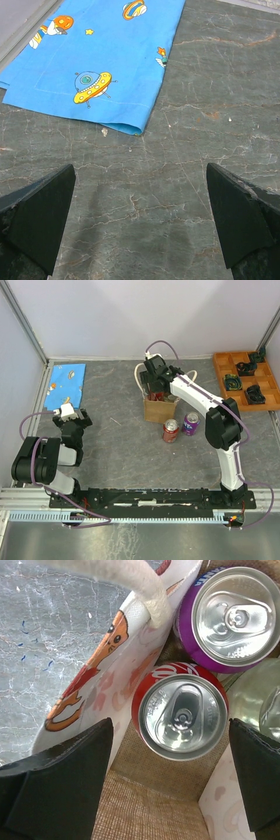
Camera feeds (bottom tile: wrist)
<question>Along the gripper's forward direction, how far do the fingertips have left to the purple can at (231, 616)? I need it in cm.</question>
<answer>Approx. 3.7 centimetres.</answer>
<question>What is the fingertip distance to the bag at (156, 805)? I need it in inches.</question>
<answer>The bag at (156, 805) is 4.8 inches away.</answer>
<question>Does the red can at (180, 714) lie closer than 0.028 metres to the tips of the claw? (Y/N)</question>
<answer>Y</answer>
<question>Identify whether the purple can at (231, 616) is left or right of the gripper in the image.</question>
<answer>Right, no doubt.</answer>
